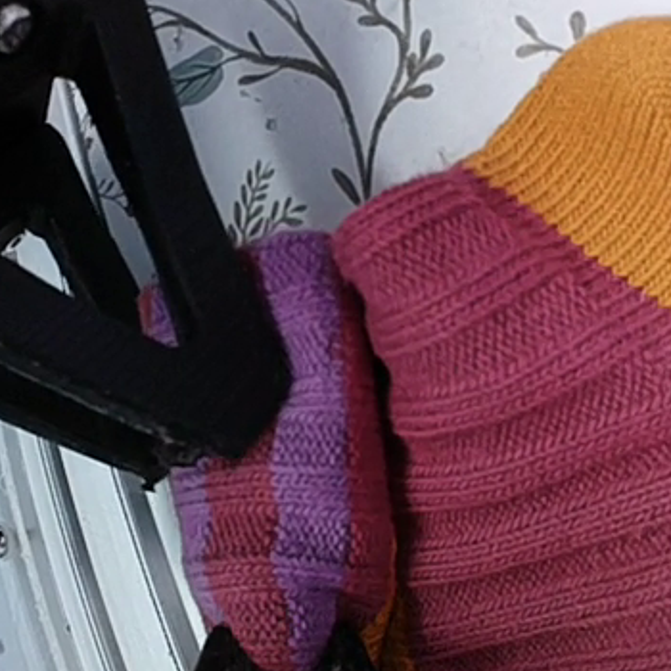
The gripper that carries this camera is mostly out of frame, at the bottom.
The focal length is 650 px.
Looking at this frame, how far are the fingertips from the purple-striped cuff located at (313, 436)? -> 3.7 cm
